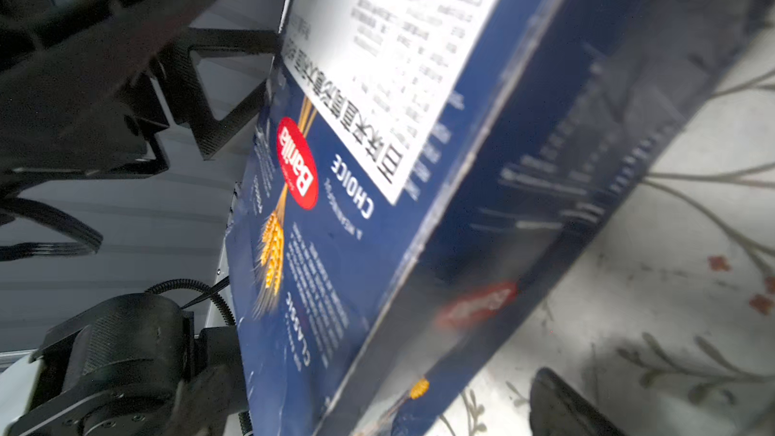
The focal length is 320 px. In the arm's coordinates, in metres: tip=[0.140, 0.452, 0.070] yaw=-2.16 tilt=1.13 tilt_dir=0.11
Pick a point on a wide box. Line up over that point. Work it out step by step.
Wide box: at (499, 60)
Spot straight below the gripper: (494, 364)
Offset right in the picture ≈ 0.062 m
Offset up in the picture ≈ 0.057 m
Picture right, in the arm's axes = (cos(yaw), sin(yaw)) = (cos(-2.16), sin(-2.16)) = (-0.556, -0.831)
Picture up, in the arm's axes = (-sin(yaw), cos(yaw)) = (0.831, -0.556)
Move = offset right × picture right + offset up × picture up = 0.062 × (-0.556, -0.831) + 0.057 × (0.831, -0.556) = (0.013, -0.083) m
Goal = tip + move = (0.140, 0.452) + (0.013, -0.083) = (0.153, 0.369) m
Distance to move = √(0.013² + (-0.083)²) = 0.084 m
Lined up before moving (within 0.02 m)? 0.084 ≥ 0.02, so no
